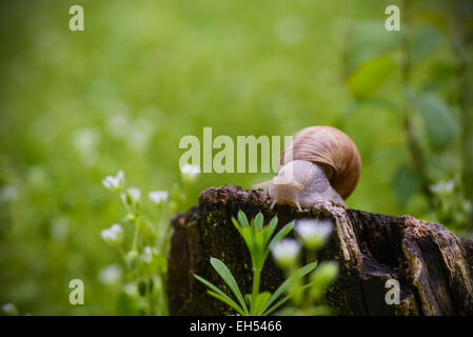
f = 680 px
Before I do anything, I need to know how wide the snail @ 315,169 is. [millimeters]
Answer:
44
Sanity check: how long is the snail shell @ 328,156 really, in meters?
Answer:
0.039
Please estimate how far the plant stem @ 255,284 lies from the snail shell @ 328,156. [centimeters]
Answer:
9.0
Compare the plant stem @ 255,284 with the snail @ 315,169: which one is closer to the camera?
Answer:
plant stem
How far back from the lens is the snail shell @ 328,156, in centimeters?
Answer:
34.5
